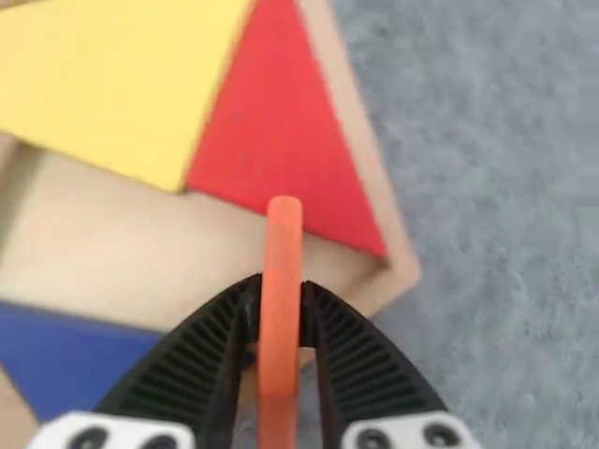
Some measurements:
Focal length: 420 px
Query: what is distance of the point at (504, 314) to the camera
Result: Roughly 18.0 centimeters from the viewpoint.
Query: Could you work out the distance between the large red triangle at (282, 131) and the point at (221, 109)?
Result: The distance is about 1.8 centimeters.
Query: Give the depth of the point at (221, 109) relative to the camera.
Result: About 11.1 centimeters from the camera.
Query: Under 5 centimeters from the camera, the large red triangle at (282, 131)?
Result: no
Query: Say which is nearer to the lens: the point at (542, 295) or the point at (259, 268).
Result: That's the point at (259, 268).
Query: Which sits closer to the camera, the point at (362, 280) or the point at (112, 50), in this frame?
Result: The point at (112, 50), I think.
Query: what is distance of the point at (380, 69) to the camera
Result: Roughly 14.4 centimeters.
